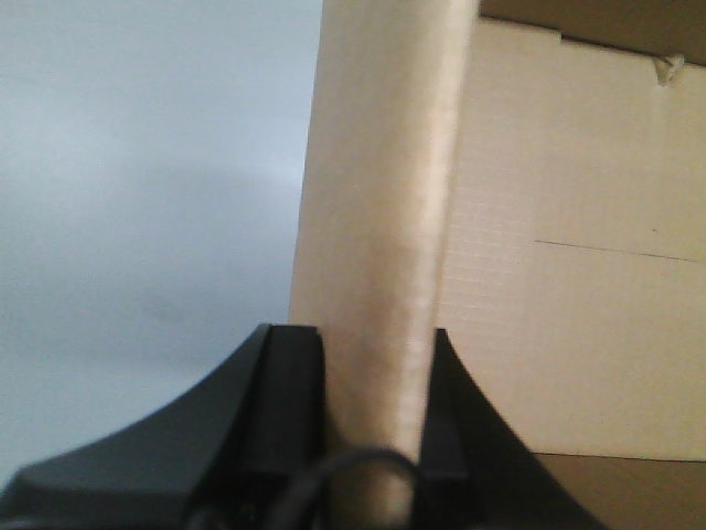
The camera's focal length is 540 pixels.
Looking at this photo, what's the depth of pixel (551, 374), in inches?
It's 12.9 in away.
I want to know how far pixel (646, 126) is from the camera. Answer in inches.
Looks like 14.1 in.
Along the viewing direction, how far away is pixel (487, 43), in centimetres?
The camera is 33.8 cm from pixel (487, 43).
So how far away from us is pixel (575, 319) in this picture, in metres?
That's 0.335 m.
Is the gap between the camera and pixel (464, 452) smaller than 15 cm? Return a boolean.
true
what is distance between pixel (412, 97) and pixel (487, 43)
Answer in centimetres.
About 28.7 cm.
